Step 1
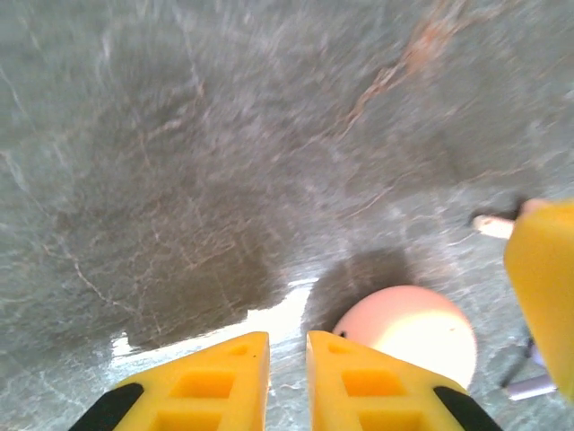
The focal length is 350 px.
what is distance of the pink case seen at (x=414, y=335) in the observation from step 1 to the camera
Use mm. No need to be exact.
approximately 98 millimetres

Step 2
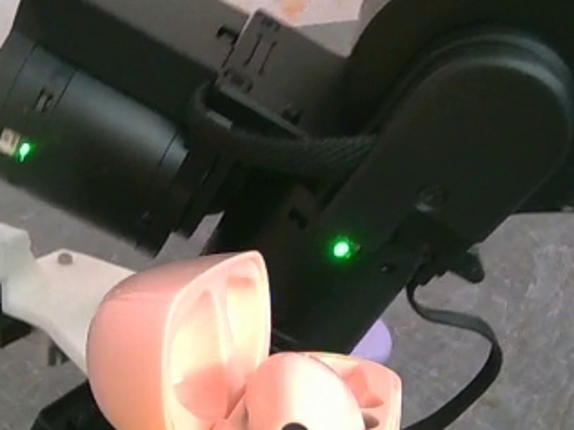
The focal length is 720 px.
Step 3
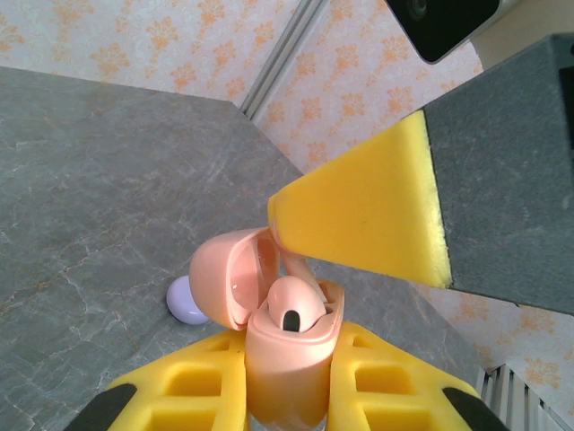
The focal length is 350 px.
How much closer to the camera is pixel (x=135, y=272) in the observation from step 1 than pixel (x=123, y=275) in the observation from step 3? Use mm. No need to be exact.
237 millimetres

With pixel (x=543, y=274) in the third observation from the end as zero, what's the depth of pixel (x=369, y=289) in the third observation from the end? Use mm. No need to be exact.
approximately 35 millimetres

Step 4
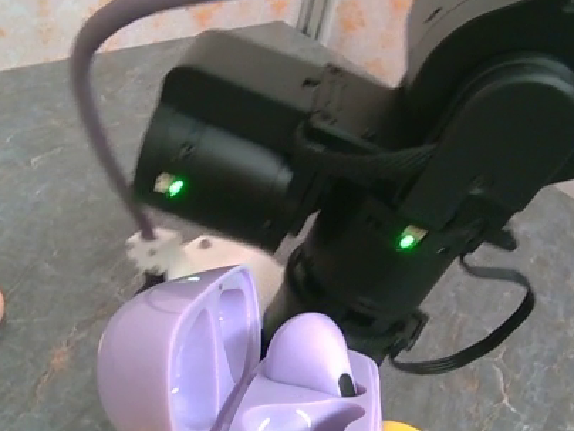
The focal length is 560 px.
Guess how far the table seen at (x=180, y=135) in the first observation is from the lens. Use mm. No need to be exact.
approximately 83 millimetres

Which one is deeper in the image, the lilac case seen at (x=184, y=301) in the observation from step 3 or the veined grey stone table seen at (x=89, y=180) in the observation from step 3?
the veined grey stone table

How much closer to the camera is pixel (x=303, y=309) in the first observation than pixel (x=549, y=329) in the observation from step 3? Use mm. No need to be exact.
467 millimetres

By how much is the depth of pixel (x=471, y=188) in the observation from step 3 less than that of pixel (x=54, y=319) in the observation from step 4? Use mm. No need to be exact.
299 millimetres

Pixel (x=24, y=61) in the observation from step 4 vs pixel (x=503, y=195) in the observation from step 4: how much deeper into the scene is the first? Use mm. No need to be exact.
approximately 444 millimetres

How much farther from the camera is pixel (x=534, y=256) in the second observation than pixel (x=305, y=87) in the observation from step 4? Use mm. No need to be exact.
402 millimetres

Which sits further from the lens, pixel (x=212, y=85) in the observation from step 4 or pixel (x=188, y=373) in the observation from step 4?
pixel (x=212, y=85) in the observation from step 4

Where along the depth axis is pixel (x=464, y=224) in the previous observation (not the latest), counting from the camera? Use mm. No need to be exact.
approximately 69 millimetres

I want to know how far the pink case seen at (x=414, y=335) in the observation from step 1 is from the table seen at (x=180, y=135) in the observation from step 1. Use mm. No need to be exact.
approximately 82 millimetres

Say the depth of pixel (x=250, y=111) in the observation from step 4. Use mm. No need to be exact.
approximately 185 millimetres

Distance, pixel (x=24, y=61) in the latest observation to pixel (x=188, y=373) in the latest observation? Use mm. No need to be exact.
approximately 625 millimetres

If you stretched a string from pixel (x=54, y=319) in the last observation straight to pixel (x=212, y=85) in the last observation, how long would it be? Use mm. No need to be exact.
approximately 252 millimetres

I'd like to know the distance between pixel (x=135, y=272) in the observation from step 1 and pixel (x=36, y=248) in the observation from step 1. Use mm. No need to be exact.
approximately 22 millimetres

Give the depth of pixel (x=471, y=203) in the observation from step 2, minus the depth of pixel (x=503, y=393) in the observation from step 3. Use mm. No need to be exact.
-397 millimetres

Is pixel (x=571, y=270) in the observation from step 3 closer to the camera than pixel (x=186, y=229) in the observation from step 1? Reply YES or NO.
YES

